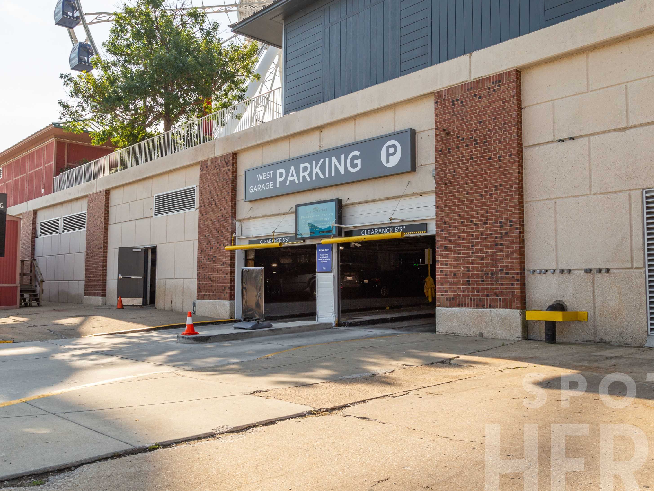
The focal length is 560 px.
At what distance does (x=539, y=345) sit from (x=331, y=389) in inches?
209

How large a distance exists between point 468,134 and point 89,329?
11.0m

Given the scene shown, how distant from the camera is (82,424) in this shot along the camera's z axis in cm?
516

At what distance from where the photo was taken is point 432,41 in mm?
14534

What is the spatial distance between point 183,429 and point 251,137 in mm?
13921

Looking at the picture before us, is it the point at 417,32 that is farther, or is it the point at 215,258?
the point at 215,258

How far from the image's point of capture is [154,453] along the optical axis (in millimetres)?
4342

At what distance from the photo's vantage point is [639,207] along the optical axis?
32.8ft

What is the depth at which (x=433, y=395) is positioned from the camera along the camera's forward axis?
6.43 m

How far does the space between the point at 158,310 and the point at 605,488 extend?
64.2 ft

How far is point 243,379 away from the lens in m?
7.68

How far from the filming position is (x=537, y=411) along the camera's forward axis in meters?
5.44

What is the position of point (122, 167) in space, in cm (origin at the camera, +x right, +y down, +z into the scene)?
(-905, -344, 2462)

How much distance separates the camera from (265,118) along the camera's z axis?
18.2 meters

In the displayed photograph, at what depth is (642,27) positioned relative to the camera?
32.7 ft

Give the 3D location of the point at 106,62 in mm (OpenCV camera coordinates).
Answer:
(-11242, -9307, 28321)

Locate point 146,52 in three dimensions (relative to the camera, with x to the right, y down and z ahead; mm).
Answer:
(-8770, -9370, 27024)

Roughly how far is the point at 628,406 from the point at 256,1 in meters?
34.1

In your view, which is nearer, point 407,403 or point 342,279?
point 407,403

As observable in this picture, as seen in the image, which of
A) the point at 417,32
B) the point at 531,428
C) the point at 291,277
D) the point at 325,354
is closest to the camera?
the point at 531,428

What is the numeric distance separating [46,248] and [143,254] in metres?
10.7

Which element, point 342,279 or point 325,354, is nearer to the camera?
point 325,354

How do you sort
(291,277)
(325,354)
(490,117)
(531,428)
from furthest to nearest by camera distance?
(291,277) → (490,117) → (325,354) → (531,428)
